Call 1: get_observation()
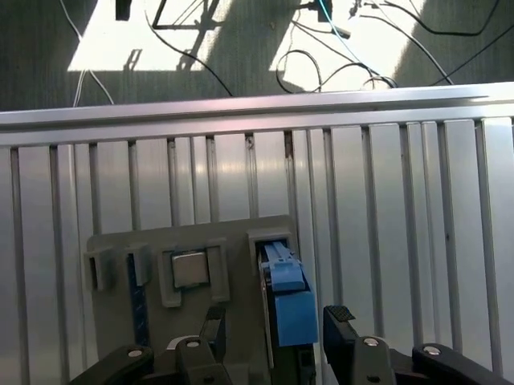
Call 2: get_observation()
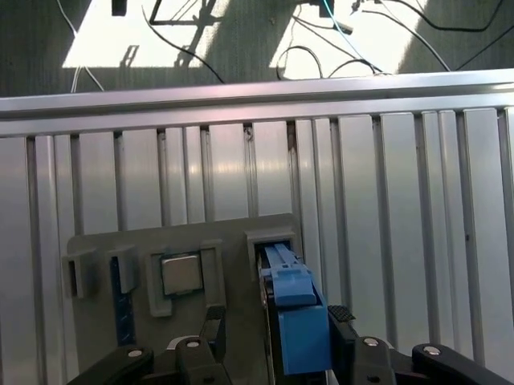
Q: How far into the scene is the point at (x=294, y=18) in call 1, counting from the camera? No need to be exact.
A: 1178 mm.
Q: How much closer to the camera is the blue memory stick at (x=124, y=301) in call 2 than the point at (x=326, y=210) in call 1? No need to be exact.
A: 61 mm.
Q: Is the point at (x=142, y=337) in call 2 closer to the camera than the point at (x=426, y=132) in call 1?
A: Yes.
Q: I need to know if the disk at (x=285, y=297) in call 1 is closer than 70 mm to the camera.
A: No.
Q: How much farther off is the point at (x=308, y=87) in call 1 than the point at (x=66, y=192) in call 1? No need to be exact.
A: 863 mm.
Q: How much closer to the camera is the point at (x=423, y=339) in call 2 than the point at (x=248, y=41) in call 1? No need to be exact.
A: 882 mm.
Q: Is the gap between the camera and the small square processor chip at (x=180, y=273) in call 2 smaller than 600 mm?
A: Yes.
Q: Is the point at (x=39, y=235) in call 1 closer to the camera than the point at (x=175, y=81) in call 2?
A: Yes.
